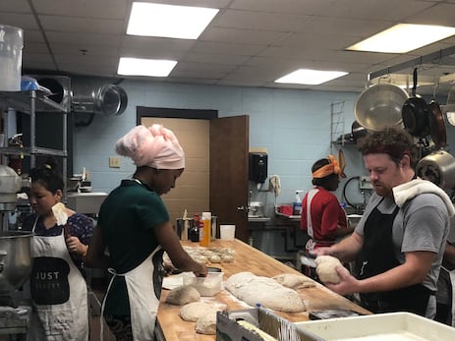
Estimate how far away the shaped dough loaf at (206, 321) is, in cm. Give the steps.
Opposite edges: (208, 311), (208, 335)
Real size ≈ 8.2 cm
Size in the image = 335 − 311 = 24 px
Focal length ≈ 580 px
Distance from the camera = focal length × real size / size in the image = 580 × 8.2 / 24 = 198.2 cm
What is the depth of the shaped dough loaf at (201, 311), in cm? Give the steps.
Opposite edges: (183, 320), (221, 303)
Real size ≈ 16.4 cm
Size in the image = √((221 − 183)² + (320 − 303)²) = 42 px
Distance from the camera = focal length × real size / size in the image = 580 × 16.4 / 42 = 226.5 cm
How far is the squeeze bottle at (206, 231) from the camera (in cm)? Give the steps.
Opposite edges: (206, 211), (205, 246)
Real size ≈ 27.4 cm
Size in the image = √((206 − 205)² + (246 − 211)²) = 35 px
Distance from the camera = focal length × real size / size in the image = 580 × 27.4 / 35 = 454.1 cm
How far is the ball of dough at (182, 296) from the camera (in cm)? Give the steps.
Opposite edges: (164, 301), (198, 291)
Real size ≈ 14.9 cm
Size in the image = √((198 − 164)² + (301 − 291)²) = 35 px
Distance from the camera = focal length × real size / size in the image = 580 × 14.9 / 35 = 246.9 cm
